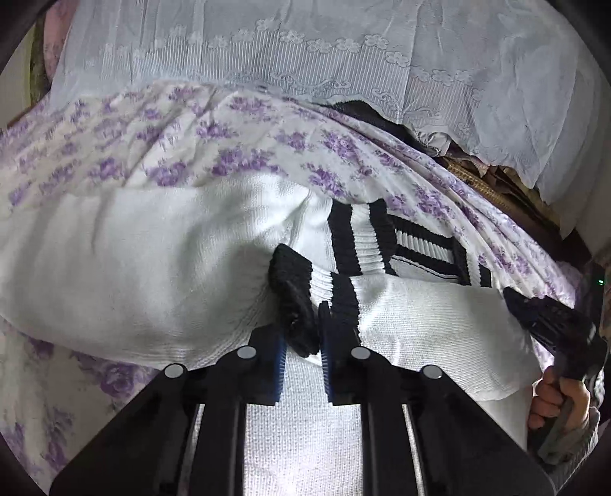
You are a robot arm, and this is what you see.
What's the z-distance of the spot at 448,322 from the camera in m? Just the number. 0.161
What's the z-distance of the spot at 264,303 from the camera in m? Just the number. 0.127
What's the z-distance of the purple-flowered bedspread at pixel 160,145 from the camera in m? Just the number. 0.201
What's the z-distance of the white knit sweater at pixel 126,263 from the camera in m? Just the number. 0.119
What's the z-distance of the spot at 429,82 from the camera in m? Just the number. 0.367
